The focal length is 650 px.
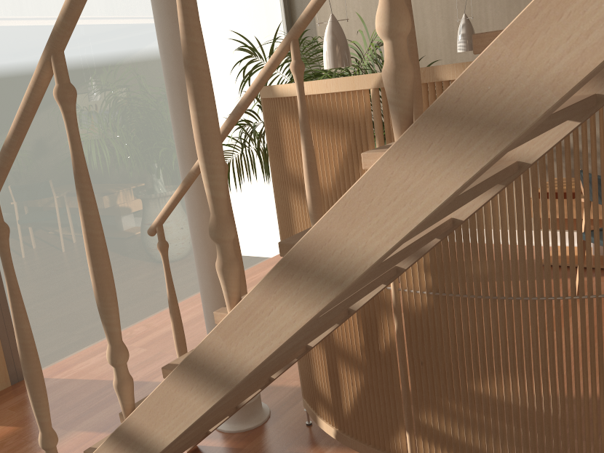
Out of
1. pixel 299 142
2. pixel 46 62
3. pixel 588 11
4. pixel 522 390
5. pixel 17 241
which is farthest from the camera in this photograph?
pixel 17 241

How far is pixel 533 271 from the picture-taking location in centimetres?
210

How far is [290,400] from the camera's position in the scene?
3.44 m

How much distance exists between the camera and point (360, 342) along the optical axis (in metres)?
2.56

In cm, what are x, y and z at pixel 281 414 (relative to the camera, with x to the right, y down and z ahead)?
(-11, 96, 332)

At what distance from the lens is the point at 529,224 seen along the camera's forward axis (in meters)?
2.06

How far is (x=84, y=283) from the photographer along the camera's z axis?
451 centimetres

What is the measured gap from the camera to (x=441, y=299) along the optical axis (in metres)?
2.26

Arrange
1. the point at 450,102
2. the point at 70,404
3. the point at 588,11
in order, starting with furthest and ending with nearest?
1. the point at 70,404
2. the point at 450,102
3. the point at 588,11

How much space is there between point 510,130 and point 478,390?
161 centimetres

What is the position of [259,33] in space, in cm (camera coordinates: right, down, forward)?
(-40, -181, 597)

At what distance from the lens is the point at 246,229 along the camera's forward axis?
5.91 meters

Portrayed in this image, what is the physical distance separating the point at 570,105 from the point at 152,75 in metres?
4.01

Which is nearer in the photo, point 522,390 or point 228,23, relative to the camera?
point 522,390

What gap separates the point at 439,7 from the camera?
18.0 ft

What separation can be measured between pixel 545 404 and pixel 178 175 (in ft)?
12.0

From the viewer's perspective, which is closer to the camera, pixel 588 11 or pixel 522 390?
pixel 588 11

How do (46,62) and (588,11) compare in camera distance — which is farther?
(46,62)

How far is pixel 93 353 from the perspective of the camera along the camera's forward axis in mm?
4423

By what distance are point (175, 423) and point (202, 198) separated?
160cm

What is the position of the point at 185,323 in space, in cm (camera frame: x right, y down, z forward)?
(-85, 72, 475)

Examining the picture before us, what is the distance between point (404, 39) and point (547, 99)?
238 millimetres

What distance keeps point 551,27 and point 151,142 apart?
442 centimetres
